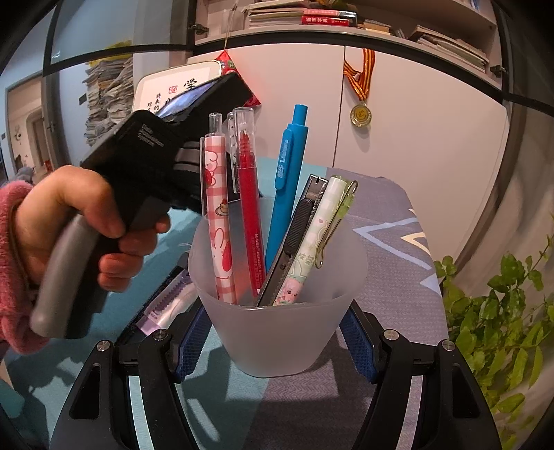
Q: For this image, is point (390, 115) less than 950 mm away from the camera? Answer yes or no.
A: Yes.
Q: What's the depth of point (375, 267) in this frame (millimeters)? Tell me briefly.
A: Seen from the camera, point (375, 267) lies at a depth of 200 mm.
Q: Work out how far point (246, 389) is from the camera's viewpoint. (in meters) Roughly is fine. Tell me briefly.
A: Point (246, 389) appears at a camera distance of 0.11 m.
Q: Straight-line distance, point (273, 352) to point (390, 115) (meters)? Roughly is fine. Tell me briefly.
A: A string stretched from point (273, 352) to point (390, 115) would measure 0.59 m.
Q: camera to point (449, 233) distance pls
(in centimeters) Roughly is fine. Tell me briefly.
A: In camera coordinates, point (449, 233) has a depth of 54 cm.
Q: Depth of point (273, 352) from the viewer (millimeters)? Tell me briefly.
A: The z-distance from the camera to point (273, 352) is 89 mm.
